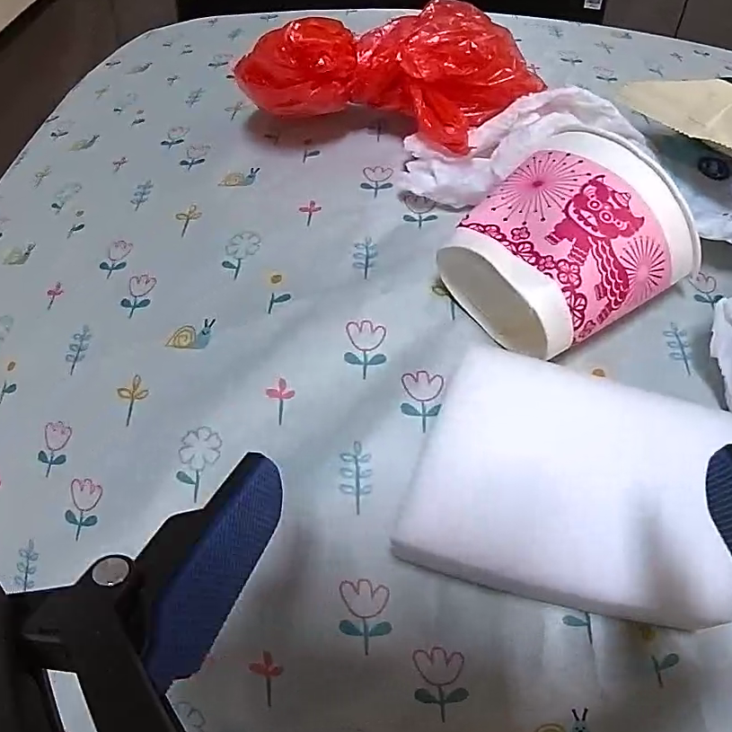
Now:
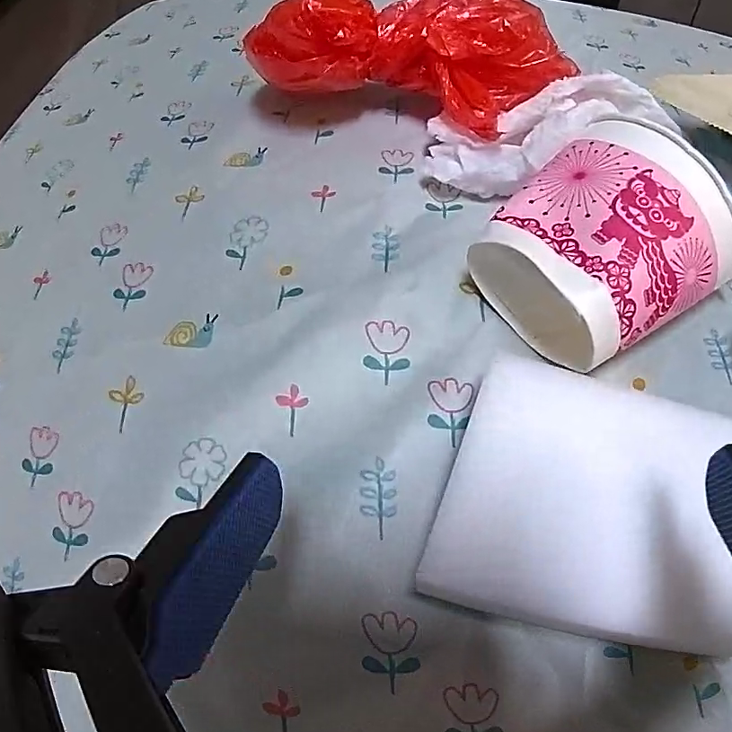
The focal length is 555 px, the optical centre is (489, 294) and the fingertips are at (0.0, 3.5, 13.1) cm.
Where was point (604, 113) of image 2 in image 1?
[566, 125]
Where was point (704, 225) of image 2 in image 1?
[655, 224]
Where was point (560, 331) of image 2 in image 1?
[519, 326]
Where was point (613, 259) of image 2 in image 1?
[564, 257]
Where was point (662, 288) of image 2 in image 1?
[613, 283]
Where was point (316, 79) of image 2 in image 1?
[301, 104]
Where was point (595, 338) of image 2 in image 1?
[548, 330]
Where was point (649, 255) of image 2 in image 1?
[599, 253]
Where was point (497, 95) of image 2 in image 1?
[467, 112]
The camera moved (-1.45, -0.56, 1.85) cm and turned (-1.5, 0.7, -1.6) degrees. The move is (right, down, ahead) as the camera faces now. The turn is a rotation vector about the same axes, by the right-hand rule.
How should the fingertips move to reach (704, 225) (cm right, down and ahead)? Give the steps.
Match in image 1: (655, 224)
Lens distortion: too large to triangulate
Estimated depth ~ 18.4 cm
Right of the camera ~ 7.6 cm
Down from the camera ~ -2.4 cm
Offset = (right, down, depth) - fingertips = (7.6, -2.4, 18.4) - (0.0, 3.5, 13.1) = (7.6, -5.9, 5.3) cm
Is that point where the fingertips would close? no
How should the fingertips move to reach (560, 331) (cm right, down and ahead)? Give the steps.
Match in image 1: (519, 326)
Lens distortion: small
With the camera's turn undone = (519, 326) rotated by (1.5, -0.7, 1.6) degrees = (511, 312)
Shift in x = 511 - 560 = -49 px
Pixels from centre = 511 - 489 = 22 px
Depth = (focal length * move right - pixels from centre * move ahead) / shift = (555 * (-1.45) - 22 * 1.85) / (-49) = (-804.75 - 40.7) / (-49) = -845.45 / (-49) = 17.3 cm
Right of the camera = (x - centre x) * depth / focal length = (560 - 489) * 17.3 / 555 = 2.2 cm
Down from the camera = (y - centre y) * depth / focal length = (331 - 294) * 17.3 / 555 = 1.2 cm
Offset = (right, down, depth) - fingertips = (2.2, 1.2, 17.3) - (0.0, 3.5, 13.1) = (2.2, -2.3, 4.2) cm
Is that point where the fingertips would close? no
